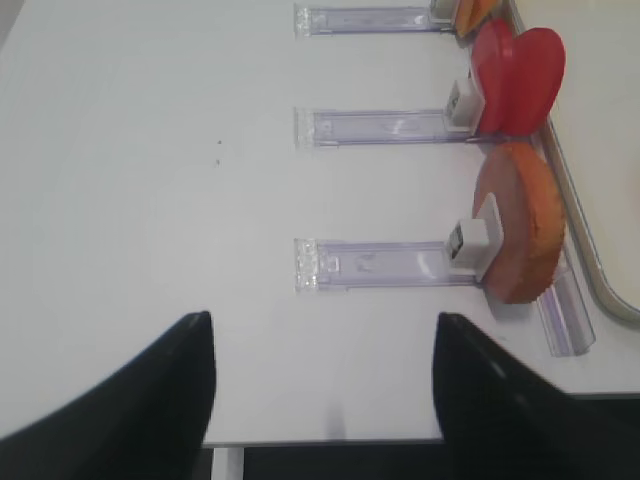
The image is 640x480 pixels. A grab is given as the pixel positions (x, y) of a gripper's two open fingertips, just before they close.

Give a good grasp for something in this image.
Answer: [[467, 52], [567, 94]]

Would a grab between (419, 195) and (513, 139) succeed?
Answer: No

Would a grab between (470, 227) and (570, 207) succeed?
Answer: Yes

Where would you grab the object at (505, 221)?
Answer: [[462, 187], [571, 210]]

